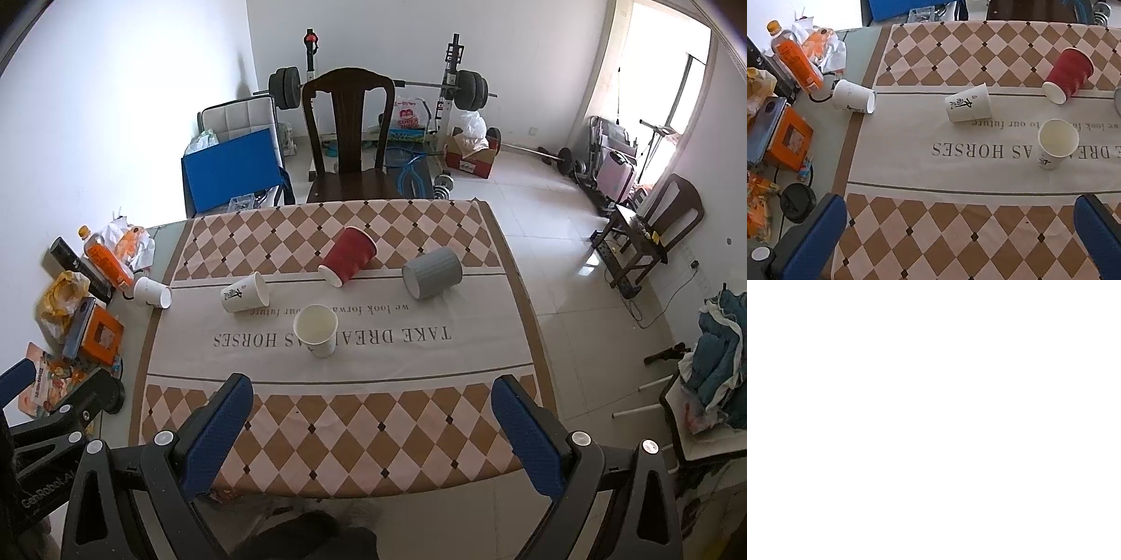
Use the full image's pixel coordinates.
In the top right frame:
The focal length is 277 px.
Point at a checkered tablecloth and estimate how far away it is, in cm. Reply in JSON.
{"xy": [957, 232], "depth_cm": 46.2}
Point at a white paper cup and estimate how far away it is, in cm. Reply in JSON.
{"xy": [1055, 145], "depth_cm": 46.7}
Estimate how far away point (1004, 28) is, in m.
0.715
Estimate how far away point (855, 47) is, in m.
0.735
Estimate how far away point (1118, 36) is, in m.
0.677
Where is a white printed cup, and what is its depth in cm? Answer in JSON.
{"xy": [969, 104], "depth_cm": 53.2}
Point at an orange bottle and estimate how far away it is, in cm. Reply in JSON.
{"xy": [795, 57], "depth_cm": 55.1}
